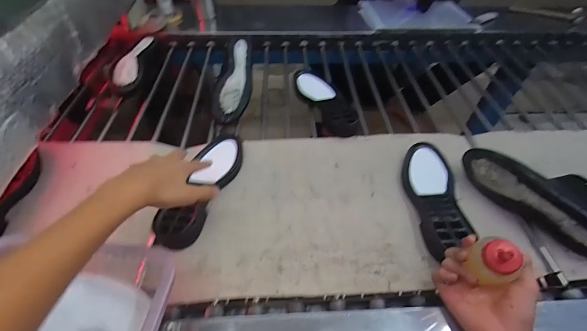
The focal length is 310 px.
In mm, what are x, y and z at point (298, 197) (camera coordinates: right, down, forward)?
(10, 57, 570)

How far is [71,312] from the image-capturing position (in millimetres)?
354

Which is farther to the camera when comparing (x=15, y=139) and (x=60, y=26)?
(x=60, y=26)

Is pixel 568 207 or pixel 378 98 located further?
pixel 378 98

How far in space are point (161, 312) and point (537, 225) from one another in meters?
0.568

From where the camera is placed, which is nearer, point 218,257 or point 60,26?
point 218,257

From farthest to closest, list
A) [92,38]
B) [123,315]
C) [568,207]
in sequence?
1. [92,38]
2. [568,207]
3. [123,315]

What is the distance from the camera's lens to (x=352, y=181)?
600mm

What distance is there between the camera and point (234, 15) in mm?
1048

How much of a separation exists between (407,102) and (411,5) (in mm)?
627

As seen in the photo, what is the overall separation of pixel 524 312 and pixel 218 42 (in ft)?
3.169

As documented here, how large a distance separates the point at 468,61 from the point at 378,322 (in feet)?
2.897

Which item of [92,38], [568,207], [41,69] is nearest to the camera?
[568,207]

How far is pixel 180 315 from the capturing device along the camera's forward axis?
43.5cm

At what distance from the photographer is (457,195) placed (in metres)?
0.544

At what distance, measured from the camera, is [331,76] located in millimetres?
847

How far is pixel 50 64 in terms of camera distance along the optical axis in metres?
0.541

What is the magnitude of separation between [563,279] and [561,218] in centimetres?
9.0

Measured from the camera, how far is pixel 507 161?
1.706ft

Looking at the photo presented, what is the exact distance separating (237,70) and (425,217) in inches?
20.34

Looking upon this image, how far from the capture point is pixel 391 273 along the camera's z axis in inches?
18.69

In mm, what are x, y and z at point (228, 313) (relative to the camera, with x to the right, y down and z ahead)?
(-93, 214, 454)

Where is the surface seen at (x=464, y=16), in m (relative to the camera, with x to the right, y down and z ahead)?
(0.561, -0.489, 1.032)
